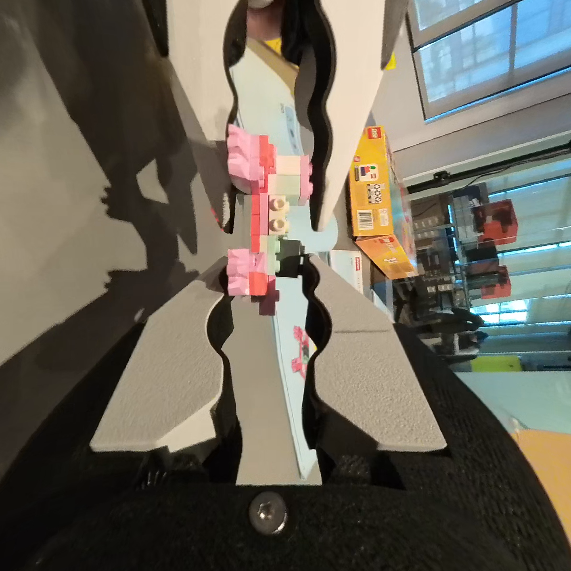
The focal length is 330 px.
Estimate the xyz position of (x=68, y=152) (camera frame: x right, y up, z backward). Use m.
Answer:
(-0.098, 0.059, -0.142)

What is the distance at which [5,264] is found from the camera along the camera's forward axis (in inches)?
4.55

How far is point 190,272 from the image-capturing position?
0.198 m

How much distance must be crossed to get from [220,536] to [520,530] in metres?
0.047

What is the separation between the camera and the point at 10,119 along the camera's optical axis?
12.3 centimetres

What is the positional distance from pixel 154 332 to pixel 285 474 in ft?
0.724

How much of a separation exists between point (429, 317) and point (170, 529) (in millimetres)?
4116

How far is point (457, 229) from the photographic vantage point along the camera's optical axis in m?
3.600

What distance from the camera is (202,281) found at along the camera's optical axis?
11.3 cm

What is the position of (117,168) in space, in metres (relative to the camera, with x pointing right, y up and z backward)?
(-0.087, 0.060, -0.163)

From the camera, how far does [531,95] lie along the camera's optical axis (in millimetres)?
3003

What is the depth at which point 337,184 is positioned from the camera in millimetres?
136

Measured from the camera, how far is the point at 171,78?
11.0 centimetres

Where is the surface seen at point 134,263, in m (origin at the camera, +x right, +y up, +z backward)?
(-0.078, 0.011, -0.164)

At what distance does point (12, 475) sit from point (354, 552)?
0.197ft

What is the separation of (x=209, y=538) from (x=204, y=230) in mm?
190

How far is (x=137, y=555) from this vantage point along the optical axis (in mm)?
44
